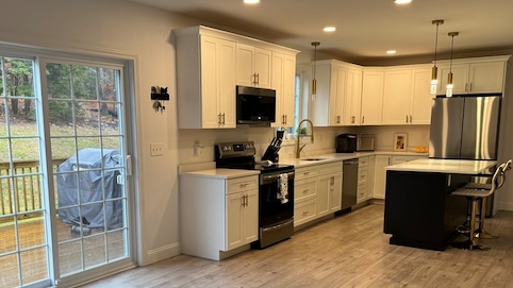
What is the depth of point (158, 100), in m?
4.521
